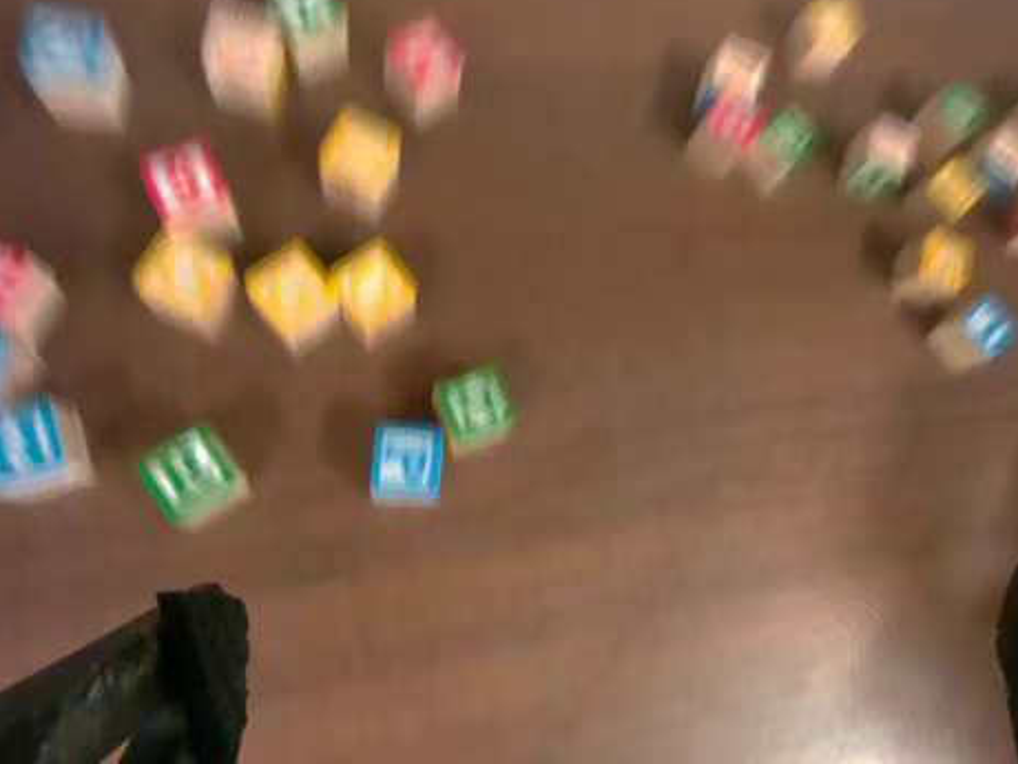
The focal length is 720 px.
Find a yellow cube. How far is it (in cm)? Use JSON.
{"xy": [370, 277], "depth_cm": 34.6}
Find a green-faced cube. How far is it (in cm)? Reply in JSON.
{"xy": [470, 397], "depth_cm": 34.6}
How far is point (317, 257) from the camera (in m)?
0.37
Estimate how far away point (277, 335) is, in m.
0.36
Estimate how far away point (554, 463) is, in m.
0.38
